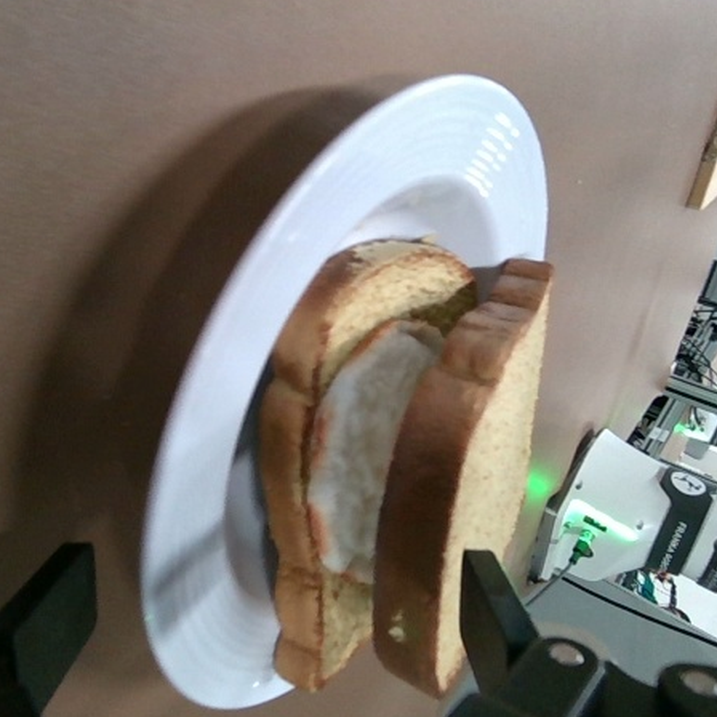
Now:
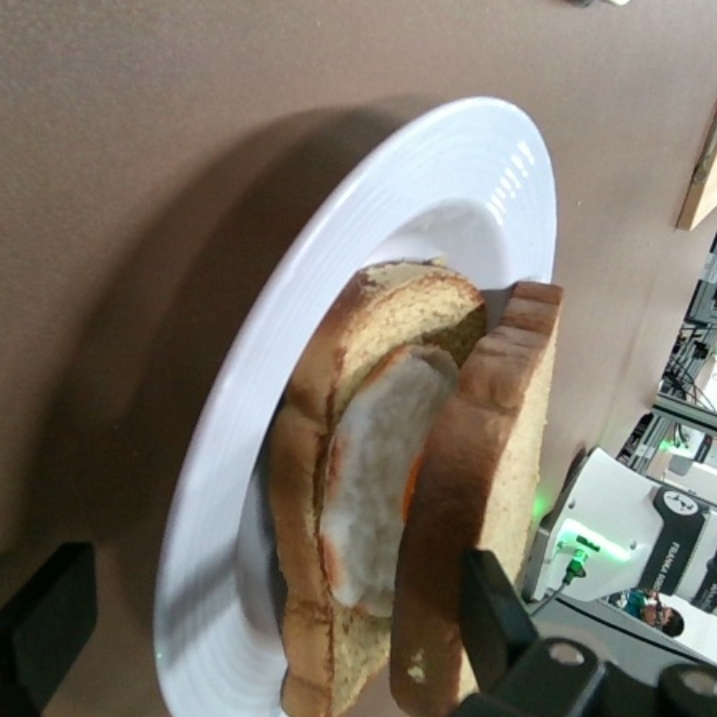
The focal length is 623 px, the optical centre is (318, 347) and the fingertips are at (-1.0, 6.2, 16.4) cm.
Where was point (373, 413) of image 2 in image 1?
[359, 386]
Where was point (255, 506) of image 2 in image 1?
[248, 476]
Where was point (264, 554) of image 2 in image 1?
[258, 522]
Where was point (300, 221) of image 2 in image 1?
[275, 196]
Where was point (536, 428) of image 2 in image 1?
[523, 402]
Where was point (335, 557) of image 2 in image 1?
[322, 525]
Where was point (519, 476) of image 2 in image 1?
[502, 446]
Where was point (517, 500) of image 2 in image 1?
[502, 470]
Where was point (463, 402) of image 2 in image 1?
[443, 374]
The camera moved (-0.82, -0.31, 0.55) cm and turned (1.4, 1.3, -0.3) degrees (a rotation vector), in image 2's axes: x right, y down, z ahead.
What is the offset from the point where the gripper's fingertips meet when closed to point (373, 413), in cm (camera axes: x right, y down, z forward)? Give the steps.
In image 1: (359, 386)
Lens distortion: small
With the camera's turn undone = (359, 386) rotated by (-1.4, -1.3, 0.3) degrees = (345, 401)
Disparity in x = 345 − 373 = -28 px
Pixels from centre = 345 − 318 = 27 px
Depth = (focal length × move right − pixels from centre × move ahead) / disparity = (623 × (-0.82) − 27 × 0.55) / (-28) = (-510.86 − 14.85) / (-28) = -525.71 / (-28) = 18.8 cm
Right of the camera = (x − centre x) × depth / focal length = (373 − 318) × 18.8 / 623 = 1.7 cm
Down from the camera = (y − centre y) × depth / focal length = (413 − 347) × 18.8 / 623 = 2.0 cm
Offset = (right, down, depth) − fingertips = (1.7, 2.0, 18.8) − (-1.0, 6.2, 16.4) = (2.7, -4.2, 2.4) cm
If I closed now, would that point be between the fingertips? no
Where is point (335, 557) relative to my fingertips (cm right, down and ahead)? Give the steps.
In image 1: (322, 525)
Lens distortion: small
With the camera's turn undone = (322, 525) rotated by (-1.4, -1.3, 0.3) degrees = (307, 542)
Disparity in x = 307 − 335 = -28 px
Pixels from centre = 307 − 318 = -11 px
Depth = (focal length × move right − pixels from centre × move ahead) / disparity = (623 × (-0.82) − (-11) × 0.55) / (-28) = (-510.86 − (-6.05)) / (-28) = -504.81 / (-28) = 18.0 cm
Right of the camera = (x − centre x) × depth / focal length = (335 − 318) × 18.0 / 623 = 0.5 cm
Down from the camera = (y − centre y) × depth / focal length = (557 − 347) × 18.0 / 623 = 6.1 cm
Offset = (right, down, depth) − fingertips = (0.5, 6.1, 18.0) − (-1.0, 6.2, 16.4) = (1.5, -0.1, 1.6) cm
If I closed now, would that point be between the fingertips? no
